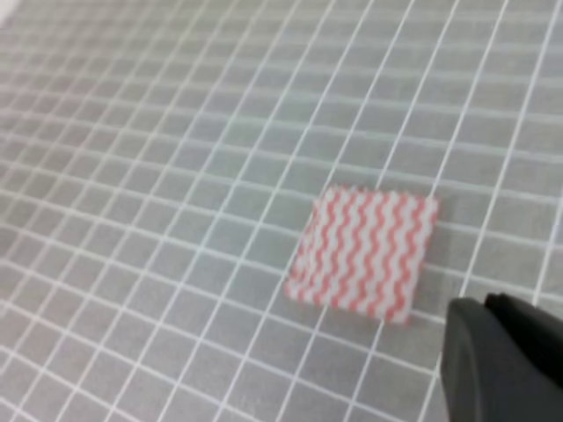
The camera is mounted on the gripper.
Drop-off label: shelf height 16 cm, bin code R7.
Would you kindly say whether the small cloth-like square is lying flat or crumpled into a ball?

It is lying flat on the surface.

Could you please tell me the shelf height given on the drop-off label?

The shelf height on the label is 16 cm.

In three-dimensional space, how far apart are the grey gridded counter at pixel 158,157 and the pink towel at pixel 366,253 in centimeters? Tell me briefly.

approx 28.3 cm

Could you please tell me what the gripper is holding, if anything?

The gripper does not appear to be holding anything.

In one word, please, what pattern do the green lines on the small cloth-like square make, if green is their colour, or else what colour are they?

Red

